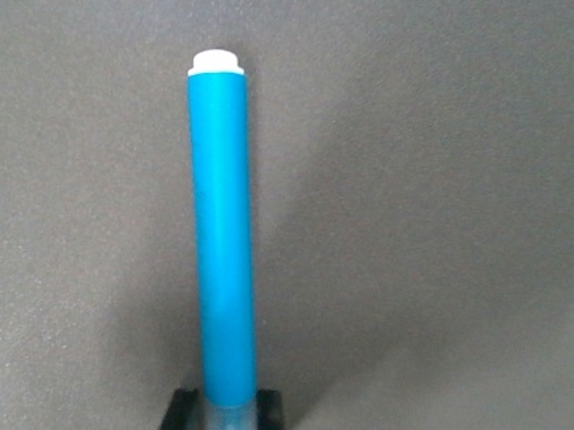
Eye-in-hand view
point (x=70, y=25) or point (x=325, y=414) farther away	Point (x=325, y=414).
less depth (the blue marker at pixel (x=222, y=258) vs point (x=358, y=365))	The blue marker at pixel (x=222, y=258).
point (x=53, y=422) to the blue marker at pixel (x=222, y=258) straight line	7.6 centimeters.
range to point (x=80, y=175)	14.2 centimeters.
